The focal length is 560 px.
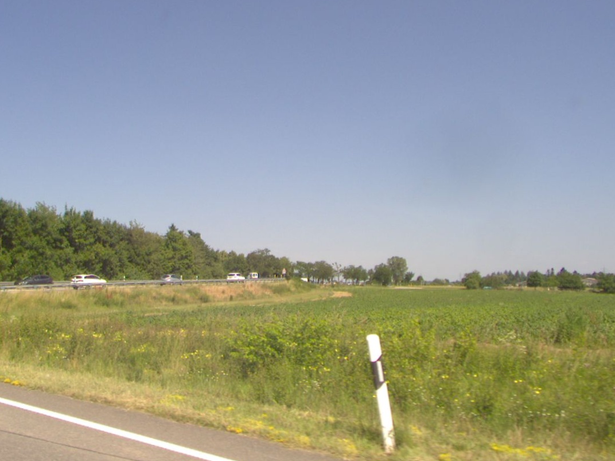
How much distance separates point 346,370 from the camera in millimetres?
9220

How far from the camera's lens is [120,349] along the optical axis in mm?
10715

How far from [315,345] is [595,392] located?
4.36 metres

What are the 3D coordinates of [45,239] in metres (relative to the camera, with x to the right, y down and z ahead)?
(-32.08, 0.98, 65.10)

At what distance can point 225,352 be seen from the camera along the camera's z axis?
1107 cm

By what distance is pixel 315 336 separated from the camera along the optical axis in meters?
10.3

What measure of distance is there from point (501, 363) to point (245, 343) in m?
4.42

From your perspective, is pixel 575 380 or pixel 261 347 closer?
pixel 575 380

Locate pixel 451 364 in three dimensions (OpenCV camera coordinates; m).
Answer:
(2.30, 2.11, 9.55)

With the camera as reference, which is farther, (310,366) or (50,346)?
(50,346)

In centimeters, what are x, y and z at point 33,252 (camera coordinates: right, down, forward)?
(-3227, 240, 6240)

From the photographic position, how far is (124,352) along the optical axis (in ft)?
35.0

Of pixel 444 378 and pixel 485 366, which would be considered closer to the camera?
pixel 444 378

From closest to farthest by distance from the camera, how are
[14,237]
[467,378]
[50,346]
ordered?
[467,378] < [50,346] < [14,237]

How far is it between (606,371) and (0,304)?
37806 mm

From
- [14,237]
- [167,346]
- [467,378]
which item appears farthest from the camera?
[14,237]

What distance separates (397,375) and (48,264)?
65.6 m

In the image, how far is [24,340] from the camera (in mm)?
13294

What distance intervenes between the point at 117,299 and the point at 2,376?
45.2 m

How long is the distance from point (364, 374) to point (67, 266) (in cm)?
6614

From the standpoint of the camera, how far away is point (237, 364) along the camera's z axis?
961 centimetres

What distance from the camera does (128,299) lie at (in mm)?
52799

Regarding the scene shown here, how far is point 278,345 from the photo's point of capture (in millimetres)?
9435
